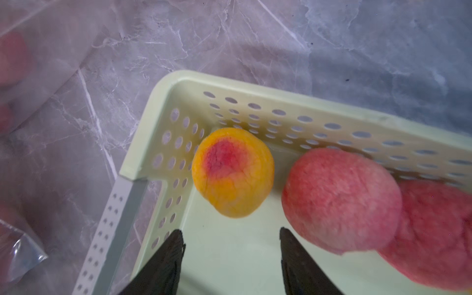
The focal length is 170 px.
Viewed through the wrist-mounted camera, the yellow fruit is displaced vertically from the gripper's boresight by 1 inch up.
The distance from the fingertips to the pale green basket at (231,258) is 3 inches.
